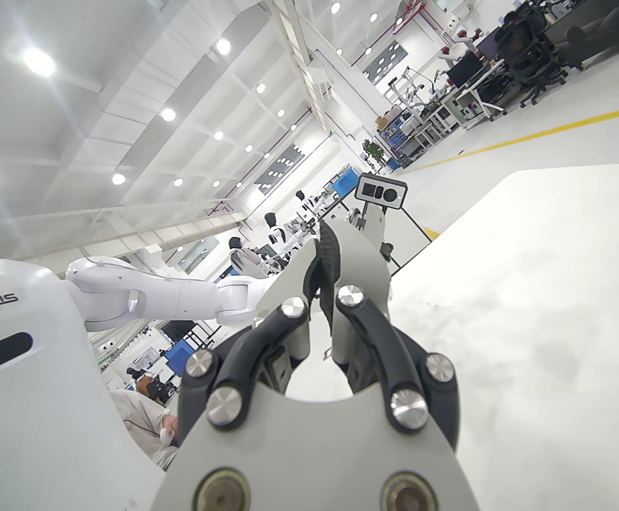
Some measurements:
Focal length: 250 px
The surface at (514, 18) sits 2.873 m from the camera.
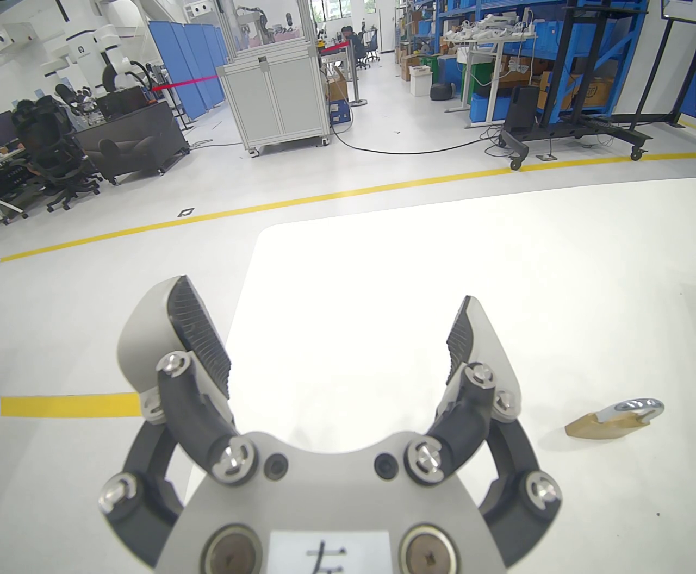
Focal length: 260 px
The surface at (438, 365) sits 0.251 m from the camera.
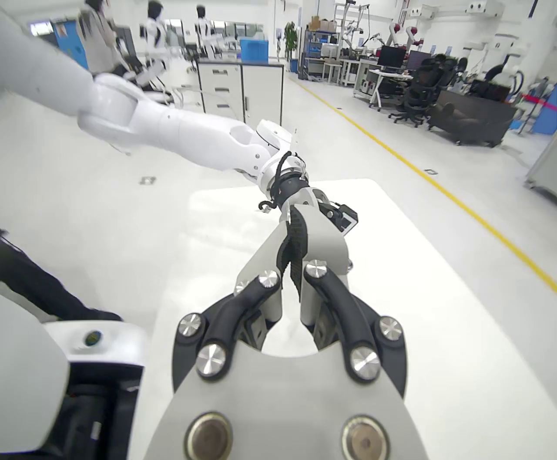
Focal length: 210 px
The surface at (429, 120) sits 3.727 m from the camera.
